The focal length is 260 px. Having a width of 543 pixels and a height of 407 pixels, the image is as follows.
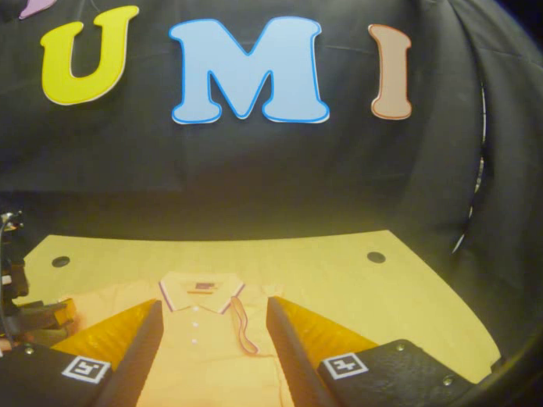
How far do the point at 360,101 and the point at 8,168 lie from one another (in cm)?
102.9

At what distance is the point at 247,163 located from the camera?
57.4 cm

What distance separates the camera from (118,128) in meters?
0.484

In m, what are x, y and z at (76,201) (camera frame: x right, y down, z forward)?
(-0.516, -0.002, 0.520)

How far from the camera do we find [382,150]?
63.3 centimetres

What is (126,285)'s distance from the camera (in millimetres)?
415

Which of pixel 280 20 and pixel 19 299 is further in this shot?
pixel 280 20

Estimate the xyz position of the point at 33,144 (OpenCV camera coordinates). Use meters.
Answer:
(-0.636, -0.187, 0.431)

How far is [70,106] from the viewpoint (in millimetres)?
430

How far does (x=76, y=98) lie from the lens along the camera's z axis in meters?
0.424

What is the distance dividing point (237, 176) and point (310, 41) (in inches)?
16.56

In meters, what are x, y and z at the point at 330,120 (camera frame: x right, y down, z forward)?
(0.149, -0.220, 0.563)

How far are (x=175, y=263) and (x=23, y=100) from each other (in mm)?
688

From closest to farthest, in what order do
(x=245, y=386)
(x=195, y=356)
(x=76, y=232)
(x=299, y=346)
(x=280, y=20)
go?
(x=299, y=346), (x=245, y=386), (x=195, y=356), (x=280, y=20), (x=76, y=232)

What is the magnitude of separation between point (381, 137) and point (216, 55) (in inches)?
18.71

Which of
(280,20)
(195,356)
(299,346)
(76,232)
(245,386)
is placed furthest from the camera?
(76,232)

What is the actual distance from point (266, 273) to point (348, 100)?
494 millimetres

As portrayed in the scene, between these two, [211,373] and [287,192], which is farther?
[287,192]

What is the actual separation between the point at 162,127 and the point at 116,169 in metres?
0.165

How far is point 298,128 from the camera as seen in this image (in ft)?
1.830

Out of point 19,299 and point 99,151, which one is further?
point 99,151

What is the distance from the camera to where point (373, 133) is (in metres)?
0.603

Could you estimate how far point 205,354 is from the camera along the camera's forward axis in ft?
0.992
